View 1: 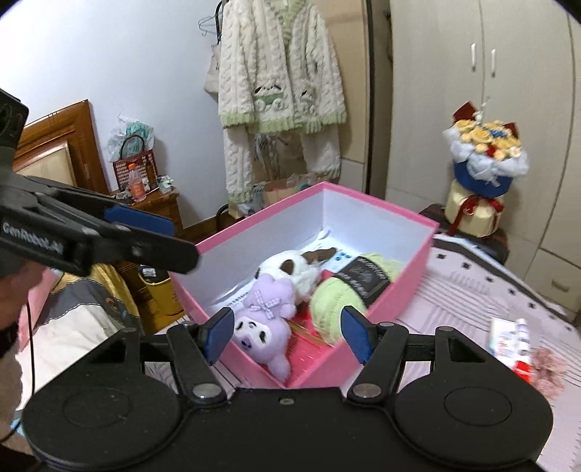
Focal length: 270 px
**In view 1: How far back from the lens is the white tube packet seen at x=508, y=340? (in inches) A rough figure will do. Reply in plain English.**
It's 10 inches away.

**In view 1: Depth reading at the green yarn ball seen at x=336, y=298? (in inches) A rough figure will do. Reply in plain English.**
Maybe 11 inches.

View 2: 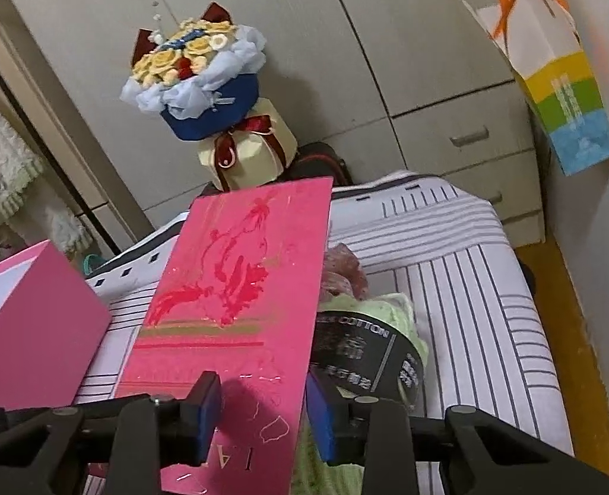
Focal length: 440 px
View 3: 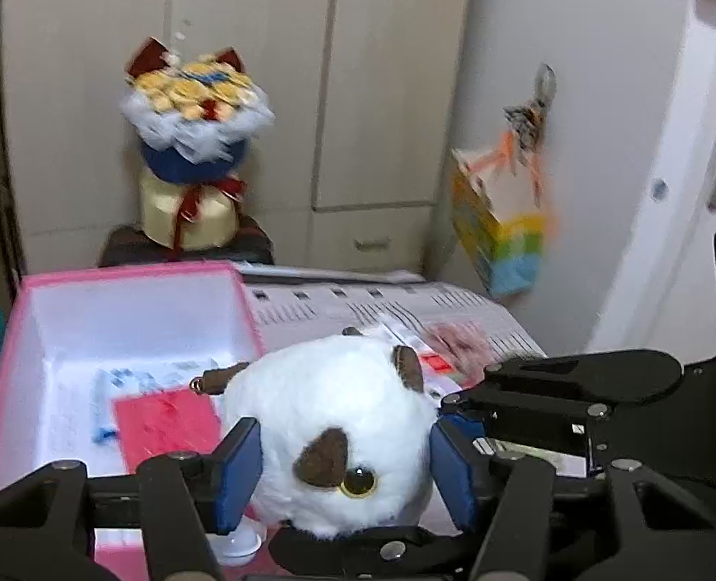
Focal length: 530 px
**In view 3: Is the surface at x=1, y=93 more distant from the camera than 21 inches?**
Yes

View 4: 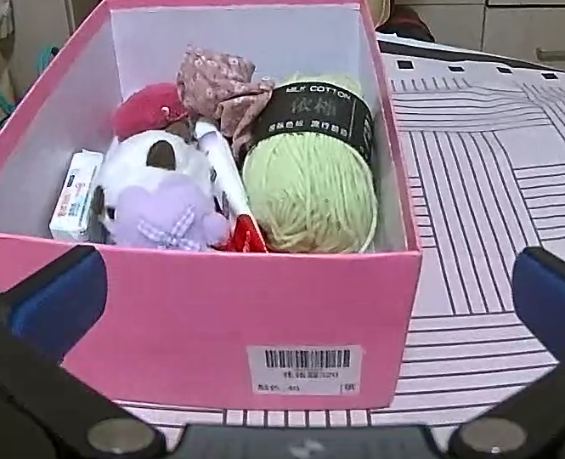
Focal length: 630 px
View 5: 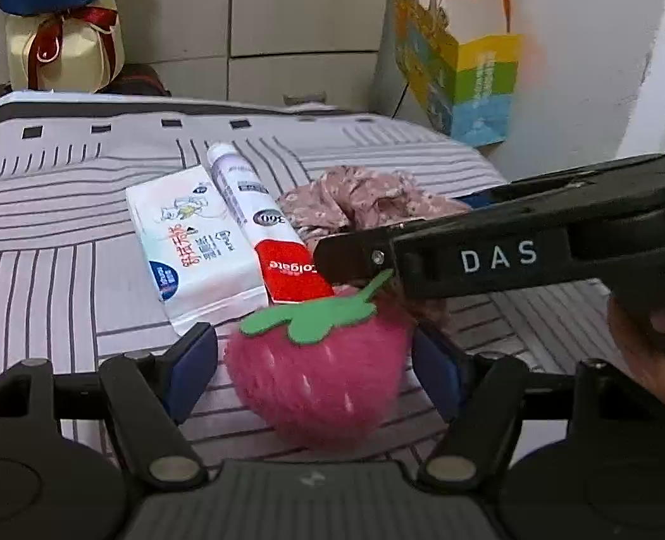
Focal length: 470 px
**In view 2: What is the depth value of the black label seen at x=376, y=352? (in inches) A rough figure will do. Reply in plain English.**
I'd say 8 inches.

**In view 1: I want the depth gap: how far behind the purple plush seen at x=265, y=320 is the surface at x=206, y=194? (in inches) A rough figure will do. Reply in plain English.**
54 inches more distance.

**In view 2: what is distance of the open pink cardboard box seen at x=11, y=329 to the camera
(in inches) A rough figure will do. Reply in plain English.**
The depth is 12 inches.

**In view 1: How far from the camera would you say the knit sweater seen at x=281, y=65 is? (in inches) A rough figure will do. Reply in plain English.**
Looks like 34 inches.

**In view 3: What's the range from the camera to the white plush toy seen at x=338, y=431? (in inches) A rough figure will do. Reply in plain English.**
Looks like 6 inches.

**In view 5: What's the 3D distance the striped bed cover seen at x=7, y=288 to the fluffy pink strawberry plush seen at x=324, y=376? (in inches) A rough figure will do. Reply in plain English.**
Roughly 6 inches in a straight line.

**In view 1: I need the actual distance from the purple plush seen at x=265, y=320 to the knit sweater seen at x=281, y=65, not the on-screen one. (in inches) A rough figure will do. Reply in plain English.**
Best guess: 39 inches.

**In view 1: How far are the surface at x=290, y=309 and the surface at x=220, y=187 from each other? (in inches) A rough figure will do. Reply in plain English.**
My estimate is 62 inches.

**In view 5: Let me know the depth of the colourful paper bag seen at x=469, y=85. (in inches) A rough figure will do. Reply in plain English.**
23 inches.

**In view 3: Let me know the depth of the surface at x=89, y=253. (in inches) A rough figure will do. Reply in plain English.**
I'd estimate 45 inches.

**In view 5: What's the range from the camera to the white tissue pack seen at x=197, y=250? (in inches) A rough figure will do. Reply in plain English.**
7 inches.

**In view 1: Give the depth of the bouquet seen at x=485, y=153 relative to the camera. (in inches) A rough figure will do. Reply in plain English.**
I'd say 21 inches.

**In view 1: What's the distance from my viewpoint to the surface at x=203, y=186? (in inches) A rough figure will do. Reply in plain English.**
The depth is 64 inches.

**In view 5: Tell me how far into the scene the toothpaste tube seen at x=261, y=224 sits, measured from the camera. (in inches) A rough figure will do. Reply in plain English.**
8 inches.

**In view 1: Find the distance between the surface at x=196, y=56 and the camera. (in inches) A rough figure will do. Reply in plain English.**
Close to 46 inches.

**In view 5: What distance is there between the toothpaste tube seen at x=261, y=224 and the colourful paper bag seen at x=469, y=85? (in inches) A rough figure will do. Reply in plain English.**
Roughly 20 inches in a straight line.

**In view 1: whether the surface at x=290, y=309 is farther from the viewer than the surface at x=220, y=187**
No

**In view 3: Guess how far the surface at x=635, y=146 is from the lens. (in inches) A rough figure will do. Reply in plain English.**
Looks like 31 inches.

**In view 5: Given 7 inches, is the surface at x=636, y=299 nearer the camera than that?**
Yes

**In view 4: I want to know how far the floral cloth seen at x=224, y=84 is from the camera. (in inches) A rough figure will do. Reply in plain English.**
I'd estimate 15 inches.

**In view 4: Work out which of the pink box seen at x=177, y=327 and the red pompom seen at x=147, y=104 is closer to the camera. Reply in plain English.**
The pink box is the nearer one.

